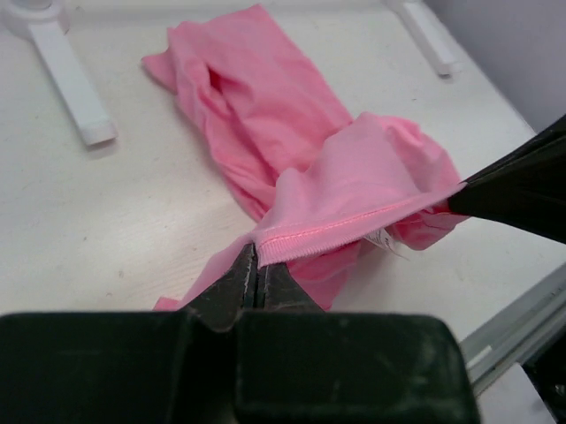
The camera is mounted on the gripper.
What distance is the spot at pixel 137,128 from the camera at?
Around 36.4 cm.

Which is farther from the spot the photo was taken from, the spot at pixel 434,47 or the spot at pixel 263,246?
Looks like the spot at pixel 434,47.

How far is it from the spot at pixel 244,82 over to the spot at pixel 212,401?
Close to 36.0 cm.

What depth does the camera see the spot at pixel 332,265 at?
Close to 34.3 cm.

